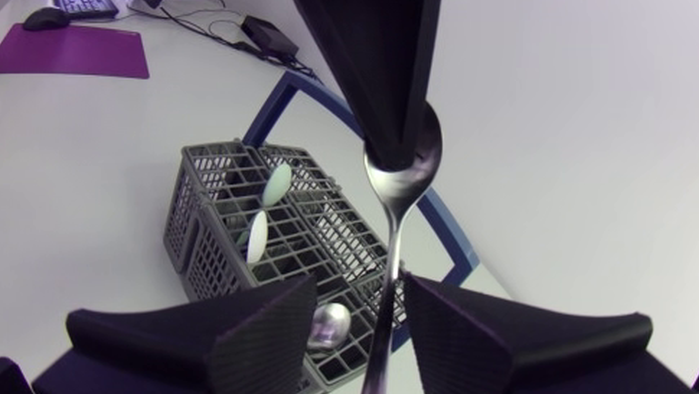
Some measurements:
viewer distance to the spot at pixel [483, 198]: 68.9 centimeters
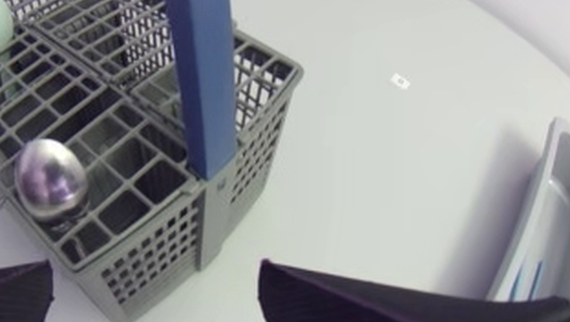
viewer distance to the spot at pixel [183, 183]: 15.8 centimeters
